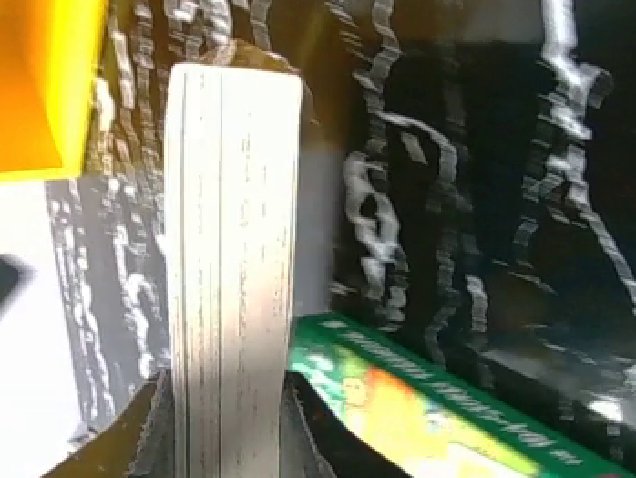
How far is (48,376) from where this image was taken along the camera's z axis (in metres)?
0.802

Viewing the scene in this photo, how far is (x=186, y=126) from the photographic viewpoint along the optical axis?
0.392ft

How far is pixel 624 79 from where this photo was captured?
0.654 feet

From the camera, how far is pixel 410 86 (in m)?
0.265

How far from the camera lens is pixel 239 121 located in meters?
0.123

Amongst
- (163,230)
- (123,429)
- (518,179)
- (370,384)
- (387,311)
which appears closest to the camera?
(123,429)

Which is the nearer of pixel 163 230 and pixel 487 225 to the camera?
pixel 487 225

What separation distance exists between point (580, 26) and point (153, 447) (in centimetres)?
17.0

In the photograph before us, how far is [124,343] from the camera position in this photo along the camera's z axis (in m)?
0.578

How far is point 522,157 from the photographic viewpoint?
22.9 cm

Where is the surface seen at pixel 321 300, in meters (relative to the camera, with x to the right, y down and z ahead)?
(0.001, 0.028, 0.329)

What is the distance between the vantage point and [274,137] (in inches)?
4.94

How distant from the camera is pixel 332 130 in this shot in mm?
307

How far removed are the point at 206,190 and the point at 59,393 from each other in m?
0.770

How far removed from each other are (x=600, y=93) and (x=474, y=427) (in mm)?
104

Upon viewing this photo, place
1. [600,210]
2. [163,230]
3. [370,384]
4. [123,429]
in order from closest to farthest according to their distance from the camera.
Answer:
1. [123,429]
2. [600,210]
3. [370,384]
4. [163,230]

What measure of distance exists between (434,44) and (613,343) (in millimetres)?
114

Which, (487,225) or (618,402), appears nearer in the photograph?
(618,402)

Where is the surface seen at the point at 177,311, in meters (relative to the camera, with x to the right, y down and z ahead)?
(-0.025, 0.013, 0.124)

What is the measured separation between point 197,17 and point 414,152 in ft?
0.608

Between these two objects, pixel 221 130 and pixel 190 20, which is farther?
pixel 190 20

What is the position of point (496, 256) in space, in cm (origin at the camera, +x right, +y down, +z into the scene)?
(5.8, 0.6, 24.1)

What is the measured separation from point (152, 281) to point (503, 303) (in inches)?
12.58
